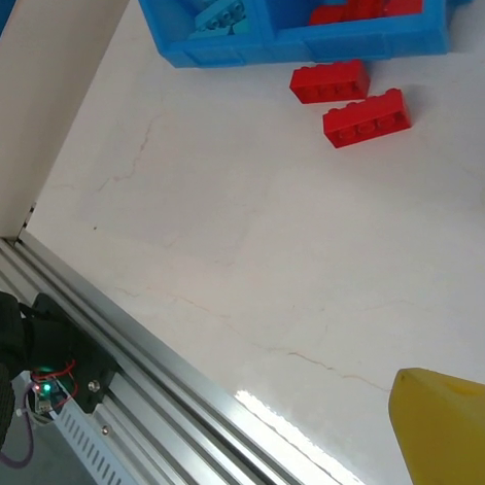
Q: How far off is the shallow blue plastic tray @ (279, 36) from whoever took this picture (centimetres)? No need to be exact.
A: Approximately 37 cm.
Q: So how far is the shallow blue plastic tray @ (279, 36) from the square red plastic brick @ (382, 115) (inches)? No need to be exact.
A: Approximately 5 in.
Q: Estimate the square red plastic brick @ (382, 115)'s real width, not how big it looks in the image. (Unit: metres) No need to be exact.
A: Approximately 0.03 m.
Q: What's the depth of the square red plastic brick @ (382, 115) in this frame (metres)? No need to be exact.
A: Approximately 0.32 m.
